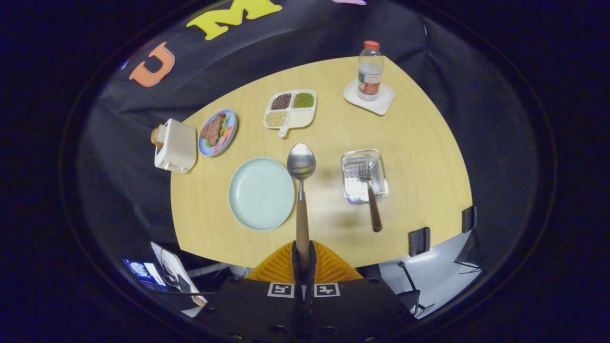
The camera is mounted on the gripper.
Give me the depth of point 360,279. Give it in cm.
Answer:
~6.5 centimeters.
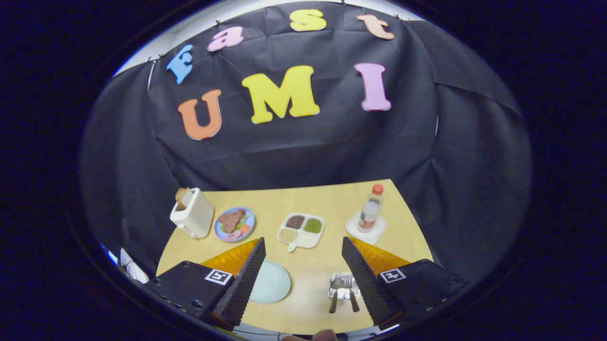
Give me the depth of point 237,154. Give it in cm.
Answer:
~74.4 centimeters.
